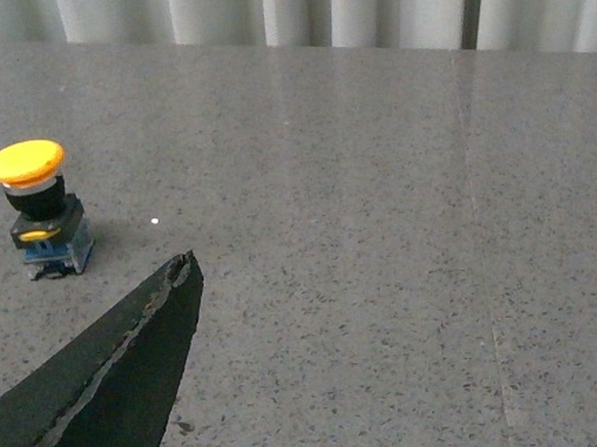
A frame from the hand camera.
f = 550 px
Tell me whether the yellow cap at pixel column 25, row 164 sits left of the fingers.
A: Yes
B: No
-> A
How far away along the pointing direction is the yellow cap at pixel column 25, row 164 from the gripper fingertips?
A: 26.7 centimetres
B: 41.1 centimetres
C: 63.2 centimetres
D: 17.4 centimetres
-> D
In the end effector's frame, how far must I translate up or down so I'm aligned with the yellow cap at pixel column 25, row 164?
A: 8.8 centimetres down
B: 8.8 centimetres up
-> A
